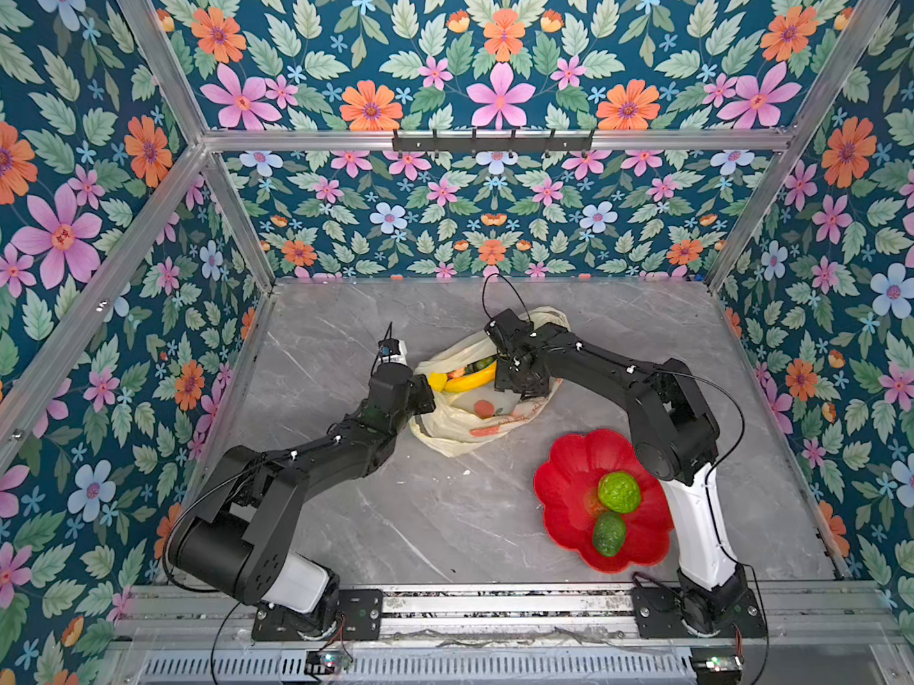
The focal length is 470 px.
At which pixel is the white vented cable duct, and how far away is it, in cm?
(529, 666), 71.6 cm
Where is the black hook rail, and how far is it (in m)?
(553, 142), 0.936 m
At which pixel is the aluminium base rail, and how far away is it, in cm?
(571, 619), 75.5 cm
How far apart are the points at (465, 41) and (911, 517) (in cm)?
105.7
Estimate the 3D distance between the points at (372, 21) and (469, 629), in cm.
101.1
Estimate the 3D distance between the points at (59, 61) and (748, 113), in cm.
115.3
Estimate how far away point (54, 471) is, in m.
0.651
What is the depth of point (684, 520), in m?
0.622
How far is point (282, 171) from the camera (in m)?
1.018
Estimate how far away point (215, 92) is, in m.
0.888
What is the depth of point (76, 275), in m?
0.683
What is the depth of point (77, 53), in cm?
68.2
